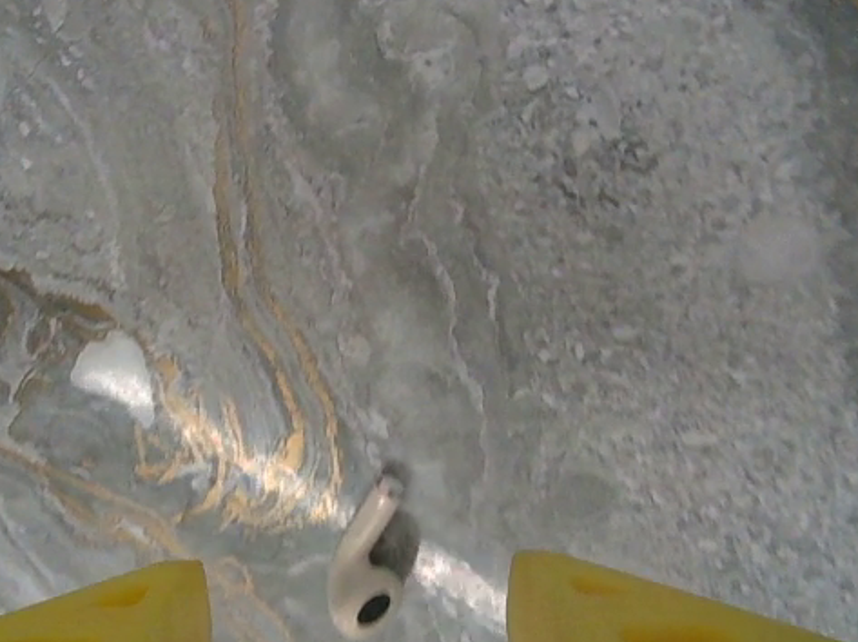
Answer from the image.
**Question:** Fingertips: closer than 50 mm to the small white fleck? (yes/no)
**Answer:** No

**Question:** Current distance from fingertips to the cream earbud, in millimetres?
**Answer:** Roughly 56 mm

